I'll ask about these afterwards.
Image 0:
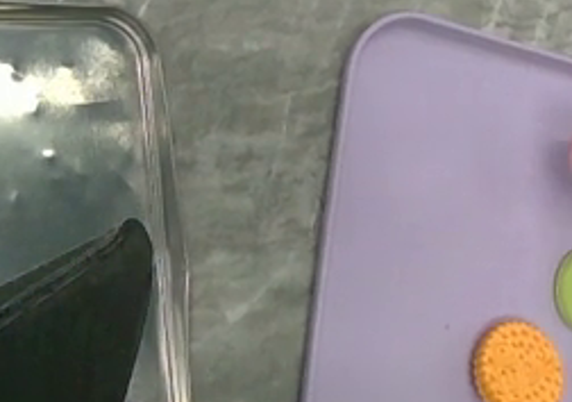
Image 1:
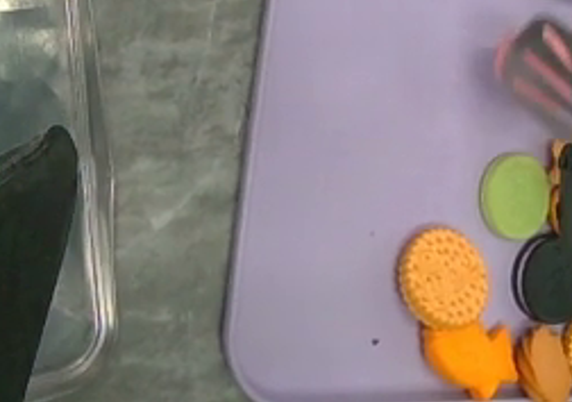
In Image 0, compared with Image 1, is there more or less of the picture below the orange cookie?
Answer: Less.
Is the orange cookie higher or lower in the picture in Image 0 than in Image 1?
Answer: Lower.
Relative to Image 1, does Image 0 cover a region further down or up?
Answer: Up.
